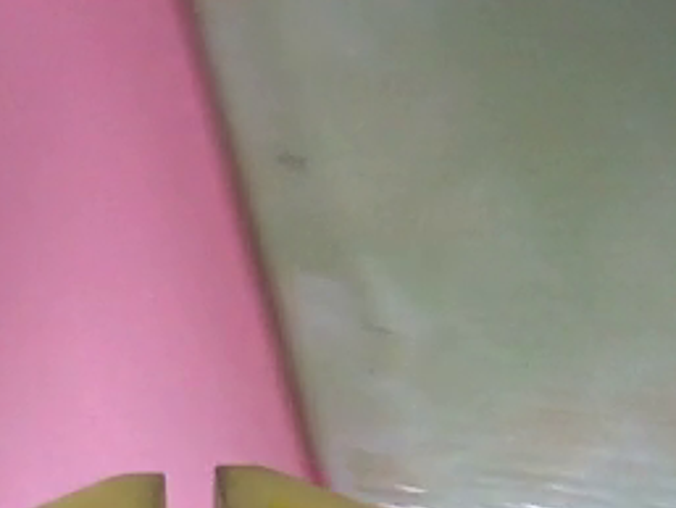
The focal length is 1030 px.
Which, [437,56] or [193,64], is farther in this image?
[193,64]

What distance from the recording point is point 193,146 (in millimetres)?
170

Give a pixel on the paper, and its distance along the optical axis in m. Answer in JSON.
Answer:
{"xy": [72, 222], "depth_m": 0.190}

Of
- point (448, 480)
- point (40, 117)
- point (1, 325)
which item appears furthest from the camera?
point (1, 325)

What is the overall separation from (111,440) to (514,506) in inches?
3.15

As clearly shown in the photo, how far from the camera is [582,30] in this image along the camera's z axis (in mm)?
134

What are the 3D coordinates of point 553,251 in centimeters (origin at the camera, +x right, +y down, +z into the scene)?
(2.8, -0.1, 14.4)

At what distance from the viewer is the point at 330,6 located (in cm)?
15.0

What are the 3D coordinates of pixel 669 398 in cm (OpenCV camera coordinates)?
(4.1, 1.8, 14.2)

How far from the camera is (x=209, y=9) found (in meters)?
0.16

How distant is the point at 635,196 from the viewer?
0.14 metres

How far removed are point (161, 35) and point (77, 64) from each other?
0.84 inches

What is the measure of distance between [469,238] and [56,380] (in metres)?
0.10

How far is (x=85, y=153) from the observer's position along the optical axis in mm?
184

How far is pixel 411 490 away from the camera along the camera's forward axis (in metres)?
0.17

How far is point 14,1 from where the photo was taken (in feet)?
0.60

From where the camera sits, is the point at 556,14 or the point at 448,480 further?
the point at 448,480

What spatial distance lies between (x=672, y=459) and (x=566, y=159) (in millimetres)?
41
